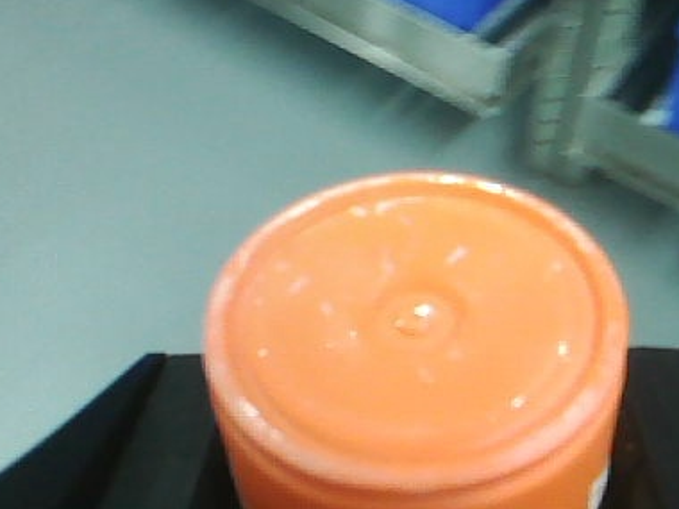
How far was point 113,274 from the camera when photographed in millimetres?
1293

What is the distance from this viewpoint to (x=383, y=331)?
0.335 ft

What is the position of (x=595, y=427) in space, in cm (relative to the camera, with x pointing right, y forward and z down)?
(2.7, 9.5, 1.8)

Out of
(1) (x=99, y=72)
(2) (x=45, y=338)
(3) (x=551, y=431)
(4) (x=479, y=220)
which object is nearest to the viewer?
(3) (x=551, y=431)

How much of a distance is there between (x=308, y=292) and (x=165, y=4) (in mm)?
1601

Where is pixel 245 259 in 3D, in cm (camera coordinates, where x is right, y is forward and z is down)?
(-1.2, 11.2, 0.1)

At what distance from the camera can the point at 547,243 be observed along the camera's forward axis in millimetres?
110

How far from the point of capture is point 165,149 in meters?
1.413

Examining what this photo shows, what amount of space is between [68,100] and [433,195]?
146.4 cm

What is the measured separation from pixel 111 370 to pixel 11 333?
0.145 metres

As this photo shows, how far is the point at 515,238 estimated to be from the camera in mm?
111

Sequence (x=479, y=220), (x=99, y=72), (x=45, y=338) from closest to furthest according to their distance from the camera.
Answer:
(x=479, y=220), (x=45, y=338), (x=99, y=72)

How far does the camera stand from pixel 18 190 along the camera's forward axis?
138.3 cm

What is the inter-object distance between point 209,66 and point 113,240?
367 mm

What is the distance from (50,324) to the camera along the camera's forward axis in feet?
4.114

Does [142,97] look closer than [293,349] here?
No

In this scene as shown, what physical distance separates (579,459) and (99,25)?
1615 millimetres

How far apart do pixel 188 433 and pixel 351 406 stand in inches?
0.90

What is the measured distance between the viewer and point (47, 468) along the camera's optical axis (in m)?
0.096

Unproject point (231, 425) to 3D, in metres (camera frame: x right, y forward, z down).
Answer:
(-0.011, 0.099, 0.018)

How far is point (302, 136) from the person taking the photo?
141.8cm

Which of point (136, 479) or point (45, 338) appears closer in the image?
point (136, 479)

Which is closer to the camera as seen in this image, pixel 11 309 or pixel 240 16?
pixel 11 309
